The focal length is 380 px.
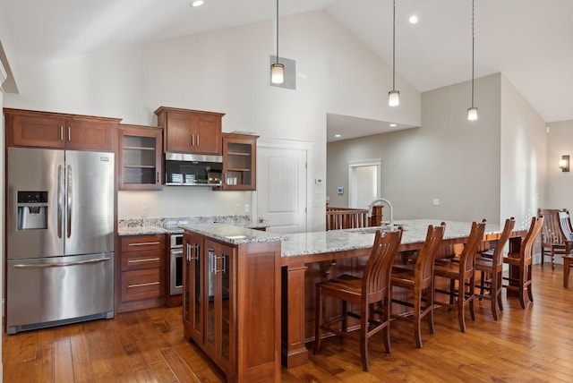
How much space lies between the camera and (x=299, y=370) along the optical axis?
280 centimetres

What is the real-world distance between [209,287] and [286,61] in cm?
426

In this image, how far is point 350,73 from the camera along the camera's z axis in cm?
664

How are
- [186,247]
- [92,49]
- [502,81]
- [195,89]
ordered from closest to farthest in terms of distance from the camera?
[186,247], [92,49], [195,89], [502,81]

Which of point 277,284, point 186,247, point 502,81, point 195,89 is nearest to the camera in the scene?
point 277,284

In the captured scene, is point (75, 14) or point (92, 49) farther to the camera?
point (92, 49)

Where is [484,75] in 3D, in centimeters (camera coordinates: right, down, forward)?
(333, -195, 637)

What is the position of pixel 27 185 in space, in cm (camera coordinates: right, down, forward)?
(-249, -6, 365)

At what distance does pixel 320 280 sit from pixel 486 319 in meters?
1.96

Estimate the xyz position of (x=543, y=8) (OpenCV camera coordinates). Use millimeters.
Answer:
(3362, -2391, 4953)

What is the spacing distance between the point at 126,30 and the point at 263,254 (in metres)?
2.91

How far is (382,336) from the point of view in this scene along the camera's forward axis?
3.41 m

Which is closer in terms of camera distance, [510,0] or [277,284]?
[277,284]

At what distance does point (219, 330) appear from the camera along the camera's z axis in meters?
2.68

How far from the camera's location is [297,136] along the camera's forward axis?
20.1ft

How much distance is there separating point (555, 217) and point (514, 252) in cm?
264

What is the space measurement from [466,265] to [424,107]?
180 inches

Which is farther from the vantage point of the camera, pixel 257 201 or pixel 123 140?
pixel 257 201

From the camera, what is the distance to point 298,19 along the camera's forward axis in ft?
20.0

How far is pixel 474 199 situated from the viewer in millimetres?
6586

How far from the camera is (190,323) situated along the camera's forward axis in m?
3.26

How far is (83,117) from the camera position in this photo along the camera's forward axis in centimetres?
393

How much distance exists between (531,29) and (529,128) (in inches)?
84.5
